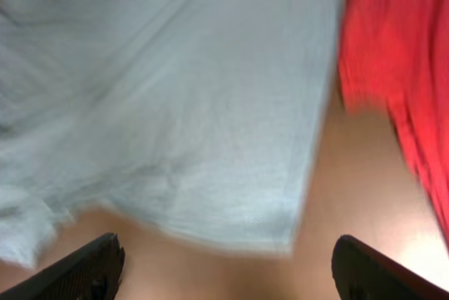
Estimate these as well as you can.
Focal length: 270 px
Tool tip moves 200 millimetres along its heading. Still short of the red T-shirt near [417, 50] afterwards? -> Yes.
What left/right and up/down correction puts the red T-shirt dead ahead of the jaws (millimeters)? Number only. Use signs: + is left and up. -> (-264, 42)
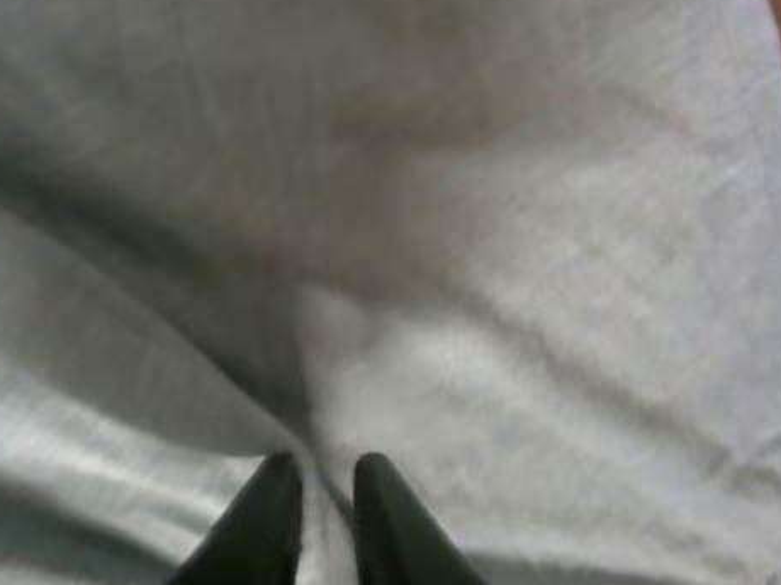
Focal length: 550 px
Tool tip moves 10 millimetres along its heading. Still short of the cloth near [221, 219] afterwards? -> Yes.
What left/right and up/down correction puts the cloth dead ahead of the jaws (millimeters)? Number only. Count left and up as positive. -> (19, 38)
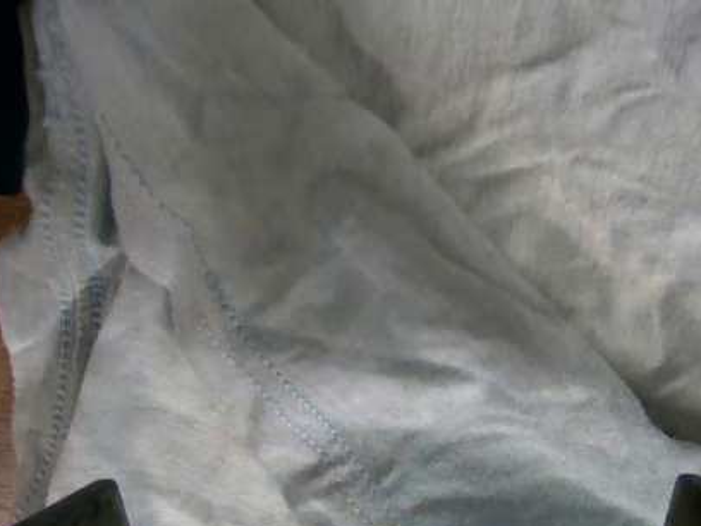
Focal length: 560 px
Tool tip moves 66 millimetres along its heading. Still short of the cloth near [432, 226] afterwards? -> No.
What left/right and up/down correction puts the cloth near [432, 226] dead ahead of the jaws (millimeters)? Number only. Use signs: + is left and up. -> (-7, 36)
